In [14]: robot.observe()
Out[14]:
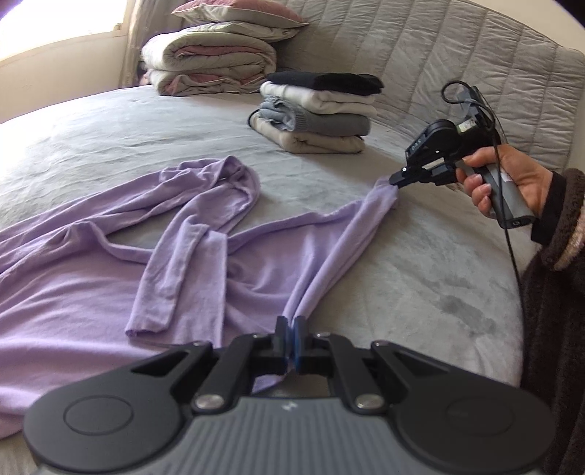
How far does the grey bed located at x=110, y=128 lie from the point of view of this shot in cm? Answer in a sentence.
The image puts the grey bed located at x=110, y=128 at a depth of 46.7 centimeters.
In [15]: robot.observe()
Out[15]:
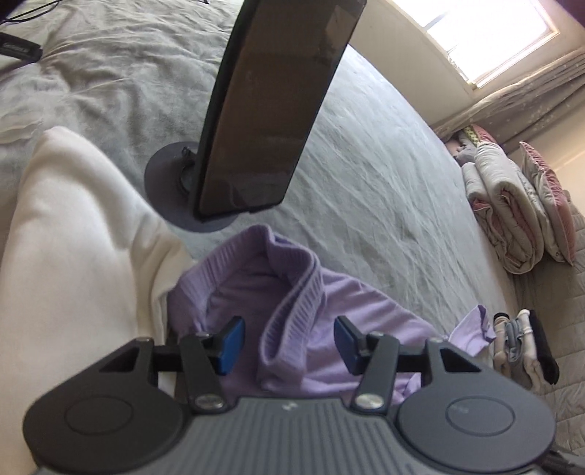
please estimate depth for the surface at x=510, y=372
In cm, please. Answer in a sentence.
Seen from the camera, the surface at x=510, y=372 lies at a depth of 46.5 centimeters.
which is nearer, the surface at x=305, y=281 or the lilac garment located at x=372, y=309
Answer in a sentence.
In the depth comparison of the surface at x=305, y=281 and the lilac garment located at x=372, y=309, the closer one is the surface at x=305, y=281.
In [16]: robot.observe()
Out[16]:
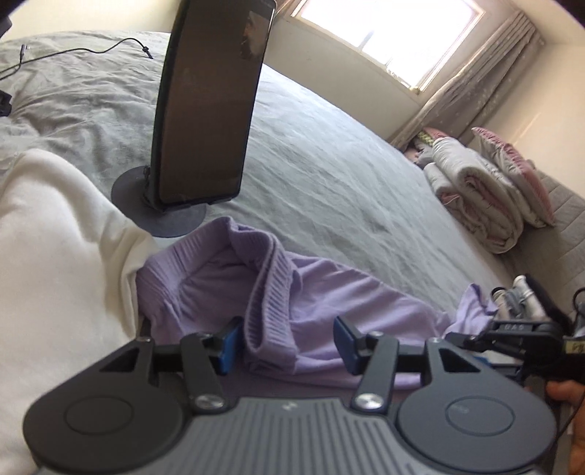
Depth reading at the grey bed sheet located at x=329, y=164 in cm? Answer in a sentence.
In camera coordinates, the grey bed sheet located at x=329, y=164 has a depth of 49.3 centimeters.
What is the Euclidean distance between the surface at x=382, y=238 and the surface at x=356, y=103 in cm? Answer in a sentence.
The surface at x=382, y=238 and the surface at x=356, y=103 are 227.5 centimeters apart.
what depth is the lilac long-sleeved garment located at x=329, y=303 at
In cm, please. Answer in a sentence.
Measured from the camera, the lilac long-sleeved garment located at x=329, y=303 is 20.7 centimeters away.
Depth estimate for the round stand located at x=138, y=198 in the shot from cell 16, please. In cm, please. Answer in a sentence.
The camera sees the round stand located at x=138, y=198 in the shot from cell 16 at a depth of 19.6 centimeters.
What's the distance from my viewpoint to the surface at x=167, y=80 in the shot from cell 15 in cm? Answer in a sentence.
From the lens, the surface at x=167, y=80 in the shot from cell 15 is about 22.2 centimeters away.
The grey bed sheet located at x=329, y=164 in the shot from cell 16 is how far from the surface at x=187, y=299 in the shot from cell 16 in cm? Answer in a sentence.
The straight-line distance between the surface at x=187, y=299 in the shot from cell 16 and the grey bed sheet located at x=329, y=164 in the shot from cell 16 is 41.8 centimeters.
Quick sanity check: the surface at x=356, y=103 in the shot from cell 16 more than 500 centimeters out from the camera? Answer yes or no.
no
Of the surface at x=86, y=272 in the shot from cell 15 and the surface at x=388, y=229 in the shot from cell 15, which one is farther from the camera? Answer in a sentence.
Depth comparison of the surface at x=388, y=229 in the shot from cell 15 and the surface at x=86, y=272 in the shot from cell 15: the farther is the surface at x=388, y=229 in the shot from cell 15.
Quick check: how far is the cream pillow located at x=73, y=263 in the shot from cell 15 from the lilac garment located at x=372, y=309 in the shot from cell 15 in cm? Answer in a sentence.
The segment joining the cream pillow located at x=73, y=263 in the shot from cell 15 and the lilac garment located at x=372, y=309 in the shot from cell 15 has a length of 23.5 centimeters.
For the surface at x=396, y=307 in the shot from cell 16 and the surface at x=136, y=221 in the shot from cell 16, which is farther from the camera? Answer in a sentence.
Seen from the camera, of the surface at x=396, y=307 in the shot from cell 16 and the surface at x=136, y=221 in the shot from cell 16 the further one is the surface at x=396, y=307 in the shot from cell 16.
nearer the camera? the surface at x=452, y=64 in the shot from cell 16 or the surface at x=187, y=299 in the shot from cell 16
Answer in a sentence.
Comparing how far the surface at x=452, y=64 in the shot from cell 16 and the surface at x=187, y=299 in the shot from cell 16 are from the camera, the nearer is the surface at x=187, y=299 in the shot from cell 16.
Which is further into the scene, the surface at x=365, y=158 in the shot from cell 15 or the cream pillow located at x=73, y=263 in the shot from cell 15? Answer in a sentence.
Seen from the camera, of the surface at x=365, y=158 in the shot from cell 15 and the cream pillow located at x=73, y=263 in the shot from cell 15 the further one is the surface at x=365, y=158 in the shot from cell 15.
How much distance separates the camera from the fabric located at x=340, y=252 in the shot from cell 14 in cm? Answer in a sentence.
The depth of the fabric located at x=340, y=252 in the shot from cell 14 is 22.8 centimeters.
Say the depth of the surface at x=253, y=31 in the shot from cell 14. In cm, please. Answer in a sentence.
The surface at x=253, y=31 in the shot from cell 14 lies at roughly 82.8 centimeters from the camera.
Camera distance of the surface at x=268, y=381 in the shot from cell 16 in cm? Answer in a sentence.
The distance between the lens and the surface at x=268, y=381 in the shot from cell 16 is 15.0 centimeters.
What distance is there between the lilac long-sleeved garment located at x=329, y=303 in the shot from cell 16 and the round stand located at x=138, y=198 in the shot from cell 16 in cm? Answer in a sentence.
In the real scene, the lilac long-sleeved garment located at x=329, y=303 in the shot from cell 16 and the round stand located at x=138, y=198 in the shot from cell 16 are separated by 17.6 centimeters, point to point.
